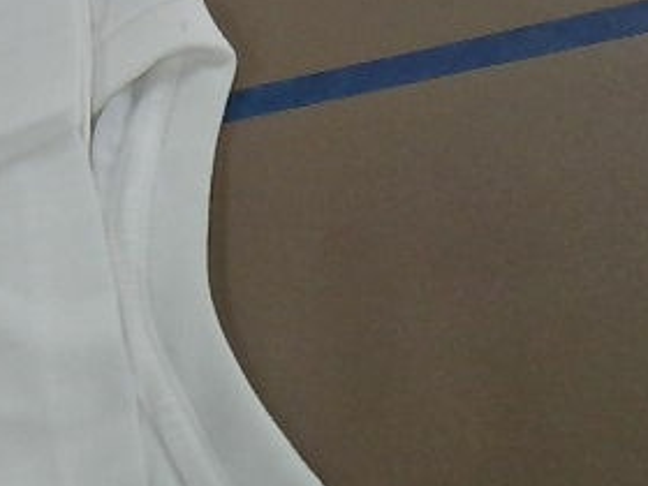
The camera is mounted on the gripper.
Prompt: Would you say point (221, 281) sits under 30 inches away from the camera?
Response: Yes.

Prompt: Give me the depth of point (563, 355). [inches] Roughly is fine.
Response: About 10 inches.

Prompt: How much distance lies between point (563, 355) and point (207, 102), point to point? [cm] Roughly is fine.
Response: About 13 centimetres.

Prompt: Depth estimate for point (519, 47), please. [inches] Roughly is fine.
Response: About 12 inches.

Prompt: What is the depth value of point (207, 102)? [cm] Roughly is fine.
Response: About 31 centimetres.

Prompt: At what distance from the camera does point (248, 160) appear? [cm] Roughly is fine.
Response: About 31 centimetres.

